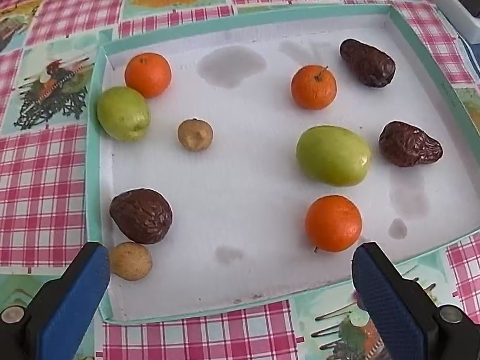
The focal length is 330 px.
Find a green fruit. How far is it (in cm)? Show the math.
Pixel: (333, 156)
Edge pixels: (296, 146), (368, 164)
Size in pixels = sqrt((368 - 296)^2 + (164 - 146)^2) = 74 px
Actual size: about 4.8 cm
Distance = focal length * actual size / size in pixels = 330 * 4.8 / 74 = 21.4 cm
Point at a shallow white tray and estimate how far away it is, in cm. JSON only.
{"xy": [237, 246], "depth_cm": 20.8}
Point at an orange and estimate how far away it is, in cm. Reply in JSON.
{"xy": [333, 219], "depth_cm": 18.6}
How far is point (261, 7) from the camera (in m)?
0.319
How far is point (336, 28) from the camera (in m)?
0.300
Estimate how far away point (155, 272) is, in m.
0.201
